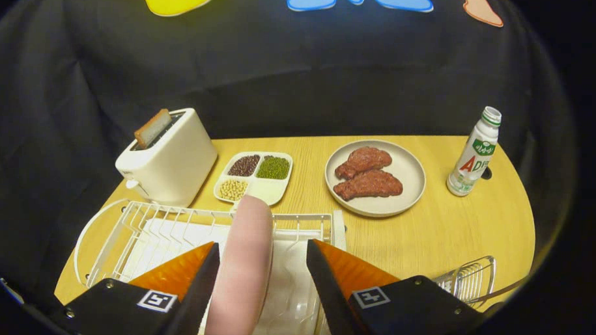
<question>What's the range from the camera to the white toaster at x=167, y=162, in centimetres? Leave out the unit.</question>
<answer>35</answer>
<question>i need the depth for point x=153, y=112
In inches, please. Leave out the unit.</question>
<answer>23</answer>
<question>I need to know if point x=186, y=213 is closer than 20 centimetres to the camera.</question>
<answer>Nope.</answer>
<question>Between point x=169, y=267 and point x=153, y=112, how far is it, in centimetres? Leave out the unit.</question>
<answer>72</answer>
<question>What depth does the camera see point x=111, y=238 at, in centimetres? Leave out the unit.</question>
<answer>26</answer>
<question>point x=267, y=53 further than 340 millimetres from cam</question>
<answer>Yep.</answer>
